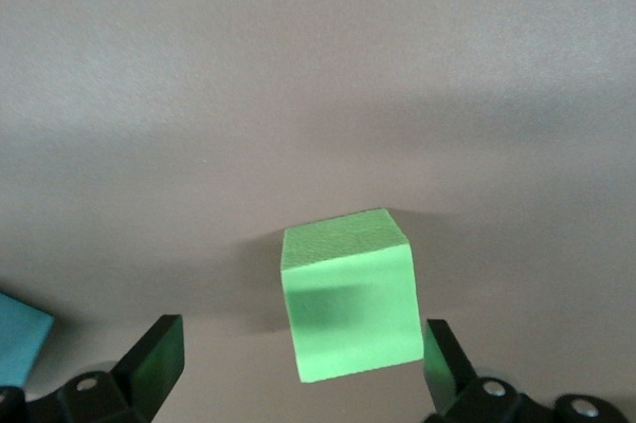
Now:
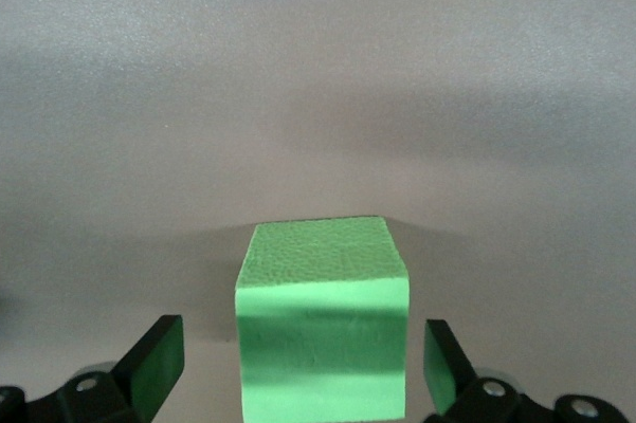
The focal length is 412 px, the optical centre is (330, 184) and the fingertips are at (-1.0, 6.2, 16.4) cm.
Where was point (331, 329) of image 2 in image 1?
[356, 292]
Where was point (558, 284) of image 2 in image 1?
[538, 244]
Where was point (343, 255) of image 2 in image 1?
[358, 238]
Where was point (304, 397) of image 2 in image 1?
[344, 351]
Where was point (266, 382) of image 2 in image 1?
[313, 343]
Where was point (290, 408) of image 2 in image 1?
[335, 362]
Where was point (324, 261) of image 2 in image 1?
[344, 244]
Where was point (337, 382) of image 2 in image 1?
[367, 335]
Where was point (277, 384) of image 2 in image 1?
[322, 344]
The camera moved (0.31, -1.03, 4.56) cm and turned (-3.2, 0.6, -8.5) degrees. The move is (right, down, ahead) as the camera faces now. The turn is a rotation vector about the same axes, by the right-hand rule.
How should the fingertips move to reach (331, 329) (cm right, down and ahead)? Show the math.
Same point in image 1: (356, 292)
Lens distortion: small
Without the rotation = (356, 292) rotated by (3.2, -0.6, 8.5) degrees = (337, 270)
Shift in y = 270 − 329 = -59 px
Pixels from centre = 270 − 184 = 86 px
Depth = (focal length × move down − pixels from centre × move ahead) / shift = (412 × (-1.03) − 86 × 4.56) / (-59) = (-424.36 − 392.16) / (-59) = -816.52 / (-59) = 13.8 cm
Right of the camera = (x − centre x) × depth / focal length = (331 − 330) × 13.8 / 412 = 0.0 cm
Down from the camera = (y − centre y) × depth / focal length = (329 − 184) × 13.8 / 412 = 4.9 cm
From the fingertips = (right, down, depth) − fingertips = (0.0, 4.9, 13.8) − (-1.0, 6.2, 16.4) = (1.0, -1.3, -2.6) cm
Between the fingers? maybe
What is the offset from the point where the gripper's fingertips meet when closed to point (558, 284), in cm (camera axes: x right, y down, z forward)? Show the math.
Same point in image 1: (538, 244)
Lens distortion: small
Without the rotation = (538, 244) rotated by (3.2, -0.6, 8.5) degrees = (522, 250)
Shift in x = 522 − 558 = -36 px
Pixels from centre = 522 − 330 = 192 px
Depth = (focal length × move right − pixels from centre × move ahead) / shift = (412 × 0.31 − 192 × 4.56) / (-36) = (127.72 − 875.52) / (-36) = -747.8 / (-36) = 20.8 cm
Right of the camera = (x − centre x) × depth / focal length = (558 − 330) × 20.8 / 412 = 11.5 cm
Down from the camera = (y − centre y) × depth / focal length = (284 − 184) × 20.8 / 412 = 5.0 cm
From the fingertips = (right, down, depth) − fingertips = (11.5, 5.0, 20.8) − (-1.0, 6.2, 16.4) = (12.5, -1.2, 4.4) cm
Between the fingers? no
